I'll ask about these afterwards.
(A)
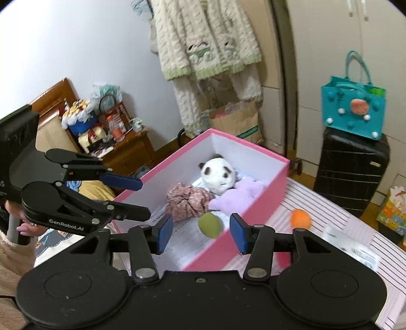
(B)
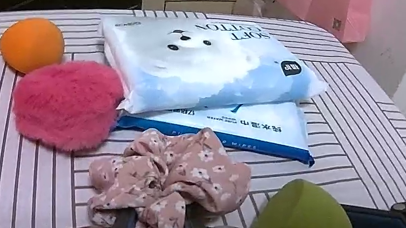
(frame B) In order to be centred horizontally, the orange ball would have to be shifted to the right.
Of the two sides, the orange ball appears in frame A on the right.
